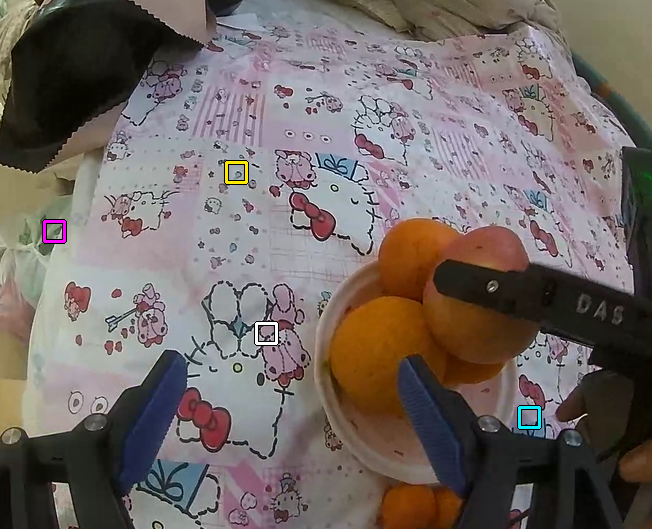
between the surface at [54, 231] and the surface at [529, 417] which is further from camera the surface at [54, 231]
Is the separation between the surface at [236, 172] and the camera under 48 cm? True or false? true
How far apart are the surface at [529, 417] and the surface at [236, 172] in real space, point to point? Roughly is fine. 40 cm
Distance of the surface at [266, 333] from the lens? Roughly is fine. 24 cm
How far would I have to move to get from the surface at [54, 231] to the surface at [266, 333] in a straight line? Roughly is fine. 51 cm
